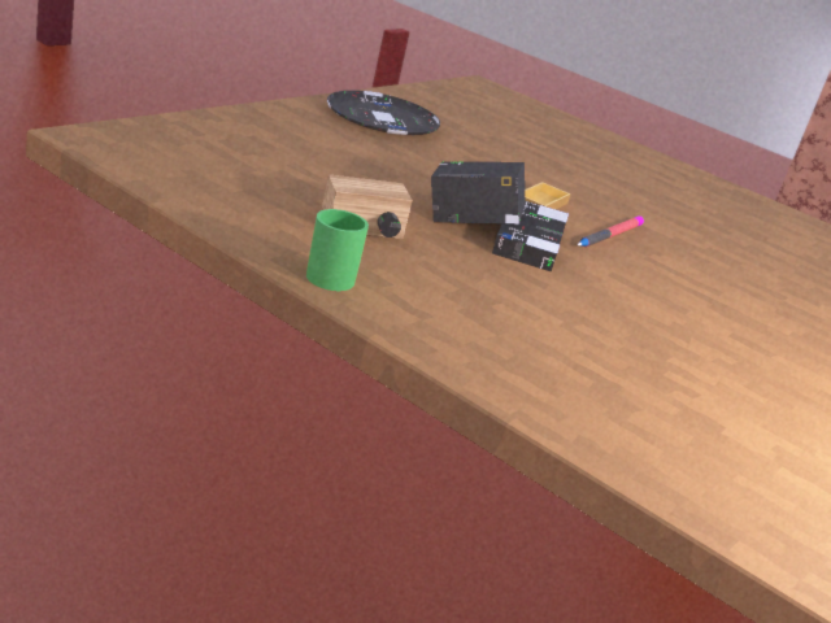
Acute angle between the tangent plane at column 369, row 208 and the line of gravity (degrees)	0°
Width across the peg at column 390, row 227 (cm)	2.0 centimeters
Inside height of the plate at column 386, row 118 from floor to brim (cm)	0.8 centimeters
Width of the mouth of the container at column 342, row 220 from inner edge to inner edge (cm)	3.7 centimeters
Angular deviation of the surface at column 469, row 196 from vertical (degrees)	0°
